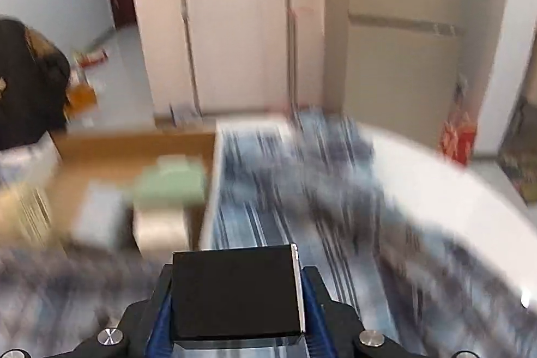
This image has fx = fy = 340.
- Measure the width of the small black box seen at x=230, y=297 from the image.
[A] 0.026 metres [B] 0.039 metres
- [B] 0.039 metres
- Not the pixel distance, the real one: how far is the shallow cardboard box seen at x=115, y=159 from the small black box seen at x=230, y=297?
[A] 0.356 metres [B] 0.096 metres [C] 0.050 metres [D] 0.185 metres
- [A] 0.356 metres
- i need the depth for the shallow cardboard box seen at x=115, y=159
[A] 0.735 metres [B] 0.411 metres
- [B] 0.411 metres
